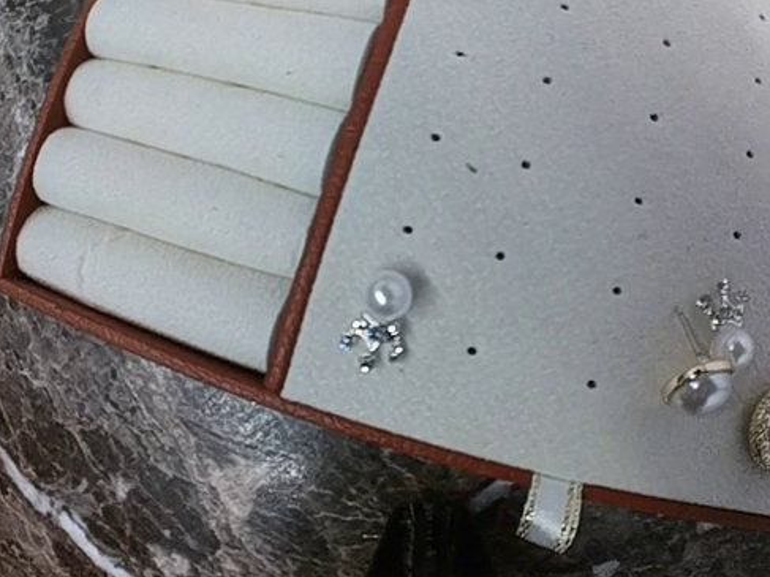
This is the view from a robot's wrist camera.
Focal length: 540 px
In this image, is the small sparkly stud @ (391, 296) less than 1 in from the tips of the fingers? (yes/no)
No.
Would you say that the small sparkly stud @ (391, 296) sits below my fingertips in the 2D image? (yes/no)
No.
